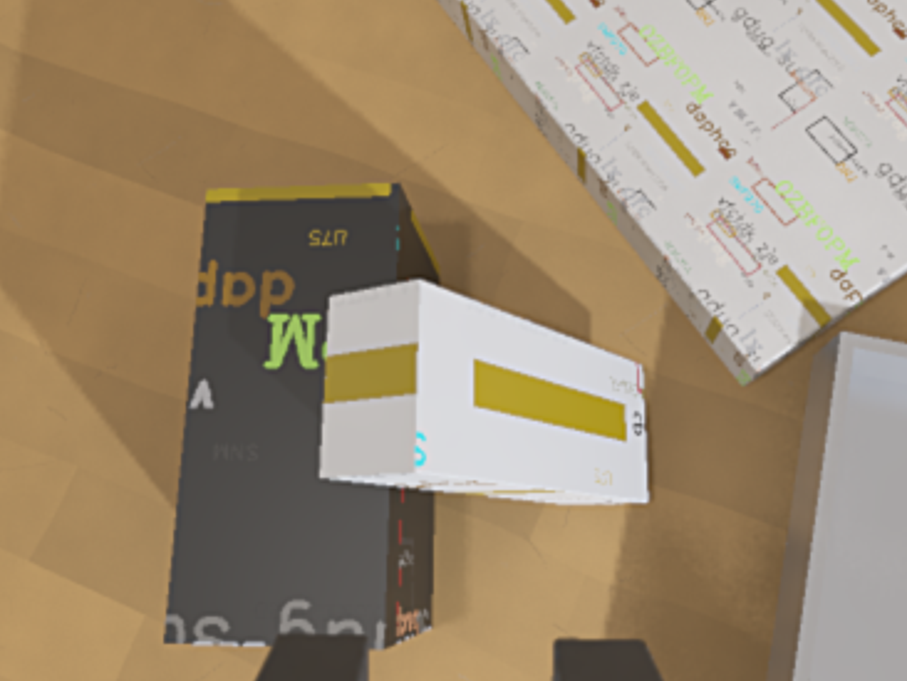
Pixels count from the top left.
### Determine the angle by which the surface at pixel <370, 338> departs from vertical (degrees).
61

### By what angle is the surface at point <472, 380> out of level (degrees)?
61

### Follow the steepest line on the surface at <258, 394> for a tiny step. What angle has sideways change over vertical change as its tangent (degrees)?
90

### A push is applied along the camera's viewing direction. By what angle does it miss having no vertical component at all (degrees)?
75

